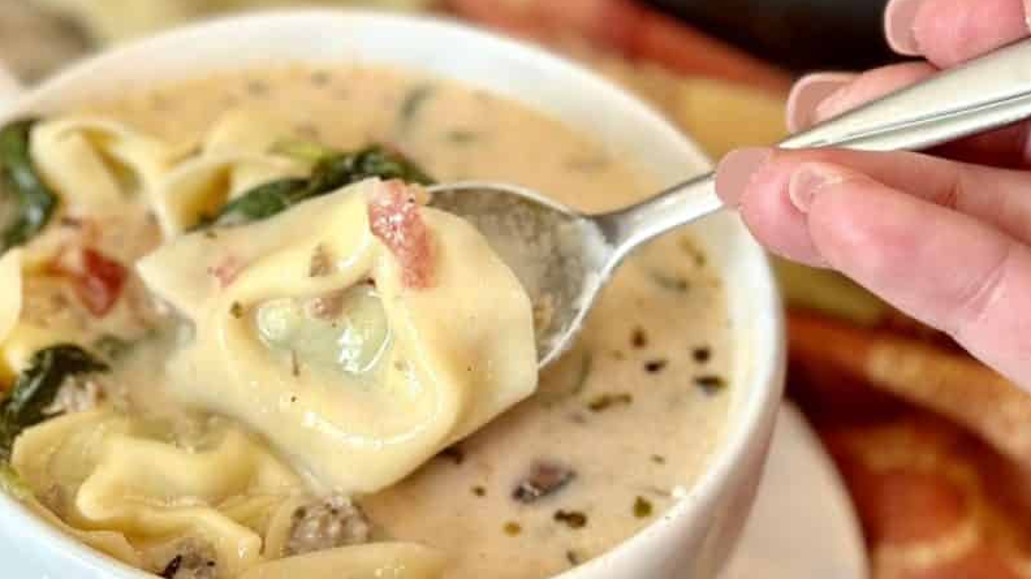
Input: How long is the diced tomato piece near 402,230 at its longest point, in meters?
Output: 0.015 meters
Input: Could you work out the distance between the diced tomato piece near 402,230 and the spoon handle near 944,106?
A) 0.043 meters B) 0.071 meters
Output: B) 0.071 meters
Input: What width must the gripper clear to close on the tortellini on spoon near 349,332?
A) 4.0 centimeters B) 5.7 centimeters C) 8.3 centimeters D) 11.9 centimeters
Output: A) 4.0 centimeters
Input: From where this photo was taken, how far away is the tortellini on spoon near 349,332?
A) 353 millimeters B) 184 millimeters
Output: A) 353 millimeters
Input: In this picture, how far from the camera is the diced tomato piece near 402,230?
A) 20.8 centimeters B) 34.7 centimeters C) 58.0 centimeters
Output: B) 34.7 centimeters
